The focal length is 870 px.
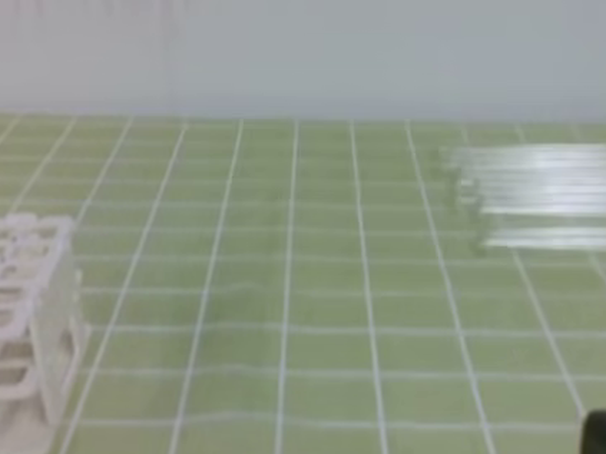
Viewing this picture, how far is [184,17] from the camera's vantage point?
0.75 m

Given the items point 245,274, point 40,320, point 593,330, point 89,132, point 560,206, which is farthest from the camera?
point 89,132

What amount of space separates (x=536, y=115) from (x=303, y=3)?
0.23 metres

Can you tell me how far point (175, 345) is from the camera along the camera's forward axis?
46.1 cm

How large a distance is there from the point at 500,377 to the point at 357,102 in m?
0.40

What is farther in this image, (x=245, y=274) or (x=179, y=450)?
(x=245, y=274)

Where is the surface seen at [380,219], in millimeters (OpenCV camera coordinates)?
(54, -5, 607)

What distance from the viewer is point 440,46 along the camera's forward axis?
2.513 feet

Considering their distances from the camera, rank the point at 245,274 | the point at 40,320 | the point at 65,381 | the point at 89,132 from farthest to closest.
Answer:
the point at 89,132 > the point at 245,274 > the point at 65,381 > the point at 40,320

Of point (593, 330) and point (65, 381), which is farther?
point (593, 330)

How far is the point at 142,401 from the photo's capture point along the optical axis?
0.42m

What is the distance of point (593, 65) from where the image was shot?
777mm

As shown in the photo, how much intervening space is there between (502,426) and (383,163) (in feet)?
1.06

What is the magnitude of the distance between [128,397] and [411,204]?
0.930 ft

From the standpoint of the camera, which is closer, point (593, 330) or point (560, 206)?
point (593, 330)

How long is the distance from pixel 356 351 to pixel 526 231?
19.2 centimetres

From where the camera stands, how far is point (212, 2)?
742 millimetres

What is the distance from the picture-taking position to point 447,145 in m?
0.73

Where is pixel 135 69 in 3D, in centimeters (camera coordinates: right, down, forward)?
(-14.5, -13.5, 76.8)

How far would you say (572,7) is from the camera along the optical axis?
0.75 m

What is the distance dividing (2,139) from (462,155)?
373 millimetres

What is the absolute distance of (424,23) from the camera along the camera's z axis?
75.6cm

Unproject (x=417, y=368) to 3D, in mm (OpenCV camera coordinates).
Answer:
(60, 74, 448)
